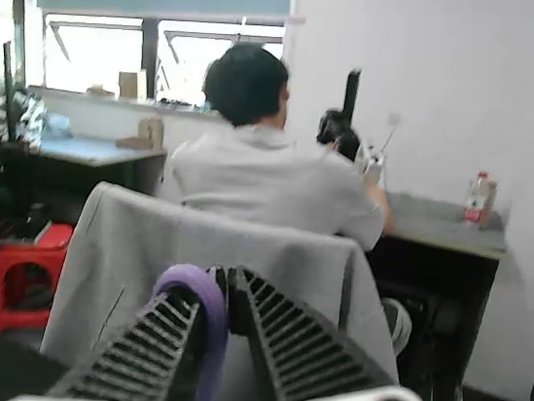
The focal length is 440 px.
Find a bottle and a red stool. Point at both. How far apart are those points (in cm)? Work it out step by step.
Bottle: pixel (479, 191), depth ≈ 152.4 cm
Red stool: pixel (49, 253), depth ≈ 143.9 cm
Difference across the image ≈ 145.9 cm
Depth difference = 152.4 - 143.9 = 8.5 cm
Straight-line distance = √(difference across the image² + depth difference²) = √(145.9² + 8.5²) = 146.1 cm
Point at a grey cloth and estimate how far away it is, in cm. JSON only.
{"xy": [130, 235], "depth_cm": 71.2}
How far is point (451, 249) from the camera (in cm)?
153.2
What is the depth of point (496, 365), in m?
1.573
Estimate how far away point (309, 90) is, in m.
1.907
